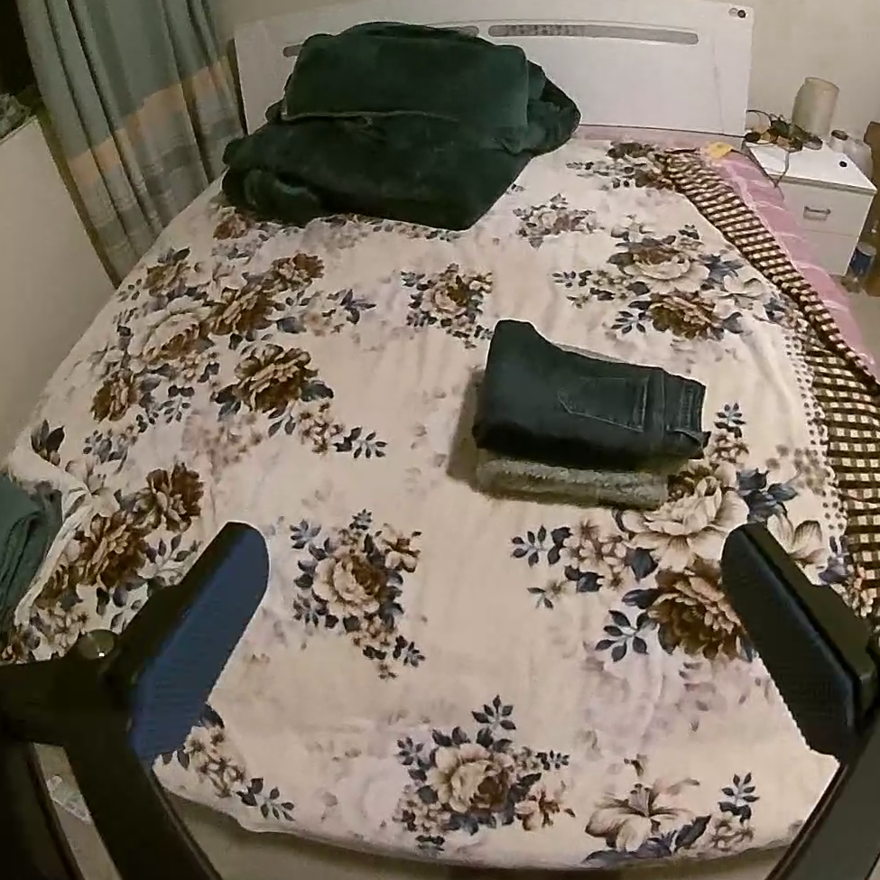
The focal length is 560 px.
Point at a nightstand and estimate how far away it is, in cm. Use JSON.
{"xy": [816, 199], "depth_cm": 160.6}
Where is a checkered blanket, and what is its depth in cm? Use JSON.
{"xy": [848, 402], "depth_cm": 84.1}
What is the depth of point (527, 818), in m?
0.495
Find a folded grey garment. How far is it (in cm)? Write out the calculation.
Location: (573, 479)
Opposite edges: (474, 472), (668, 490)
Size in pixels = sqrt((668 - 474)^2 + (490 - 472)^2) = 195 px
Real size: about 27.4 cm
Distance = focal length * real size / size in pixels = 560 * 27.4 / 195 = 78.7 cm
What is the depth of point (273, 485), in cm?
79.2
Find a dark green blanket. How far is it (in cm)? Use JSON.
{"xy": [388, 138], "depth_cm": 127.0}
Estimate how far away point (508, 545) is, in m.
0.726
